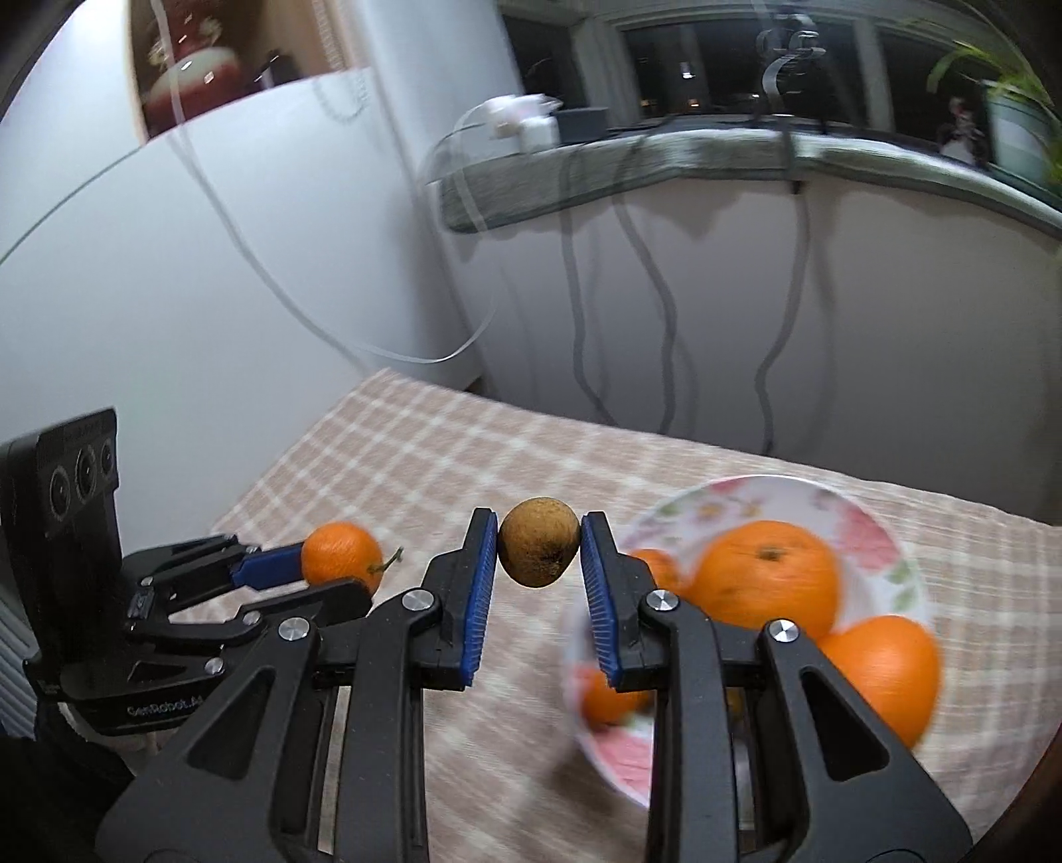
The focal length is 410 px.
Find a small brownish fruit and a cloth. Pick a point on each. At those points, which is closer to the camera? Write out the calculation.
Small brownish fruit: pixel (539, 528), depth ≈ 11.3 cm
Cloth: pixel (403, 459), depth ≈ 33.8 cm
Compare the depths: 11.3 < 33.8
Answer: small brownish fruit
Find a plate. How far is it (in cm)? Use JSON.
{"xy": [864, 588], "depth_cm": 13.9}
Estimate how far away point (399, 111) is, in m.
0.40
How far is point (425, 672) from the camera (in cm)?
6.4
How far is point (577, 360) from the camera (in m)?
0.53
